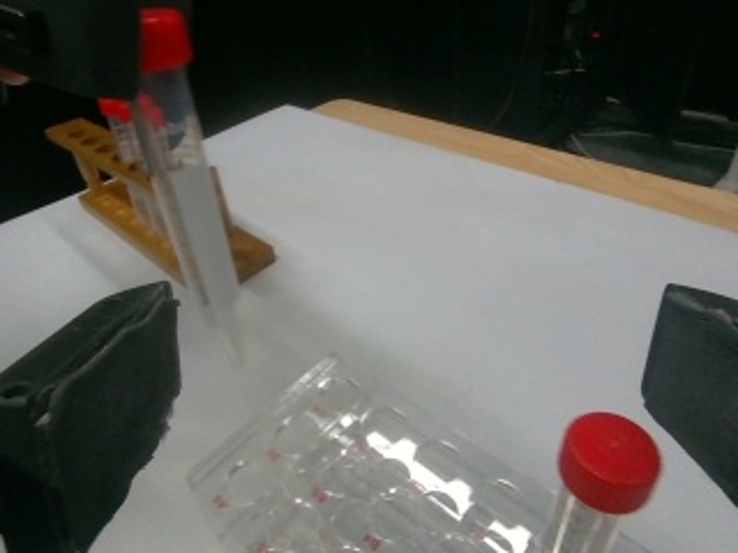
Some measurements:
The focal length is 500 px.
What's the distance from my viewpoint to point column 91, row 173?
(A) 476 millimeters (B) 869 millimeters
=> A
Which has the larger distance to the camera, point column 93, row 473 or point column 418, row 81?
(A) point column 93, row 473 (B) point column 418, row 81
=> B
In this image, is point column 485, row 514 over 280 millimeters away from the camera?
(A) Yes (B) No
=> B
How far does the camera sit from point column 513, row 42?
(A) 2953 millimeters (B) 1487 millimeters
=> B
So how far away from us is point column 443, row 42 in this picture?
(A) 11191 millimeters (B) 3064 millimeters (C) 5856 millimeters (D) 1603 millimeters
=> D
What is the depth value of point column 522, row 190?
(A) 454 millimeters (B) 255 millimeters
=> A
